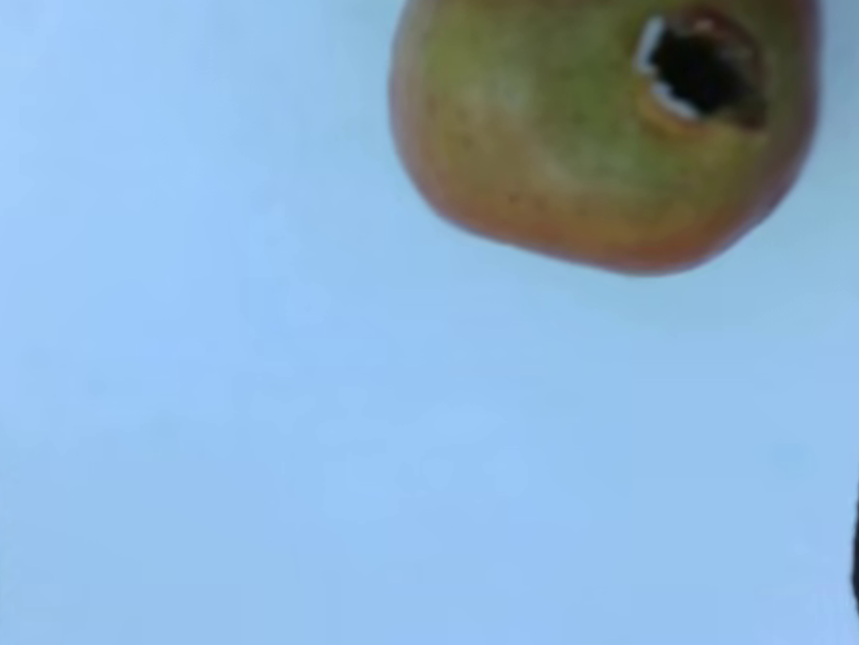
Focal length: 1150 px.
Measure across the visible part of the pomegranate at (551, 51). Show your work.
Real size ~ 7.3 cm
Opposite edges: (400, 19), (815, 109)
Size in pixels = sqrt((815 - 400)**2 + (109 - 19)**2) = 425 px
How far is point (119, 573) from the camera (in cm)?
31.2
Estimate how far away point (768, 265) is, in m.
0.27
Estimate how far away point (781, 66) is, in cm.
18.4
